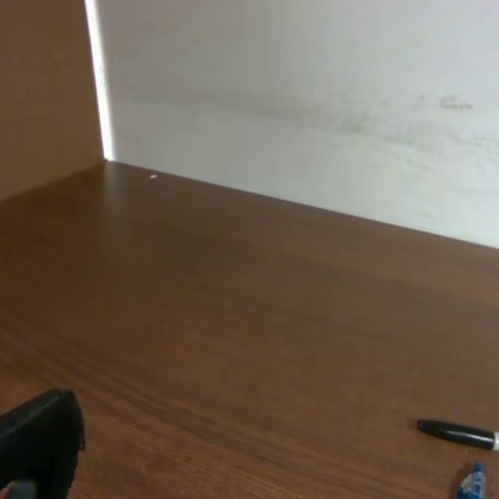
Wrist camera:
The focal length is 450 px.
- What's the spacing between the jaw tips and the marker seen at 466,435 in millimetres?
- approx. 259 millimetres
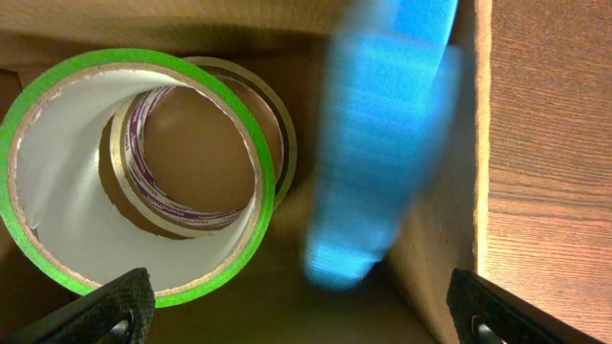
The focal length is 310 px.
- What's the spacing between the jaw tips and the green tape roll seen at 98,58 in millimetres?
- approx. 98 millimetres
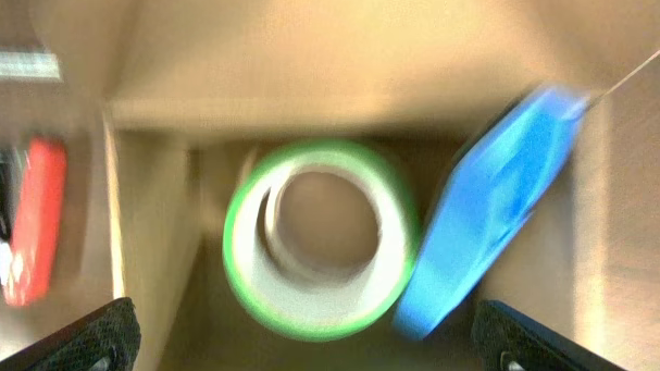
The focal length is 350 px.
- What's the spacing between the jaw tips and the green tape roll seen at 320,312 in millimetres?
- approx. 102 millimetres
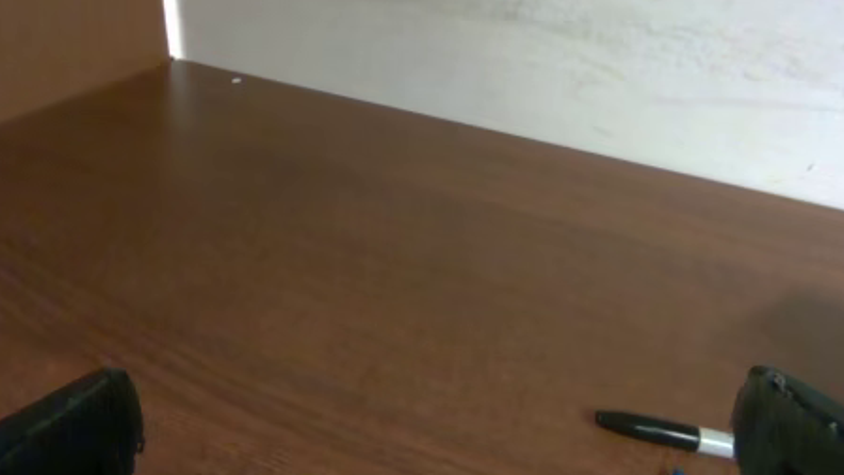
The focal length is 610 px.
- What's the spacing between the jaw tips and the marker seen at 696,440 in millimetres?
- approx. 265 millimetres
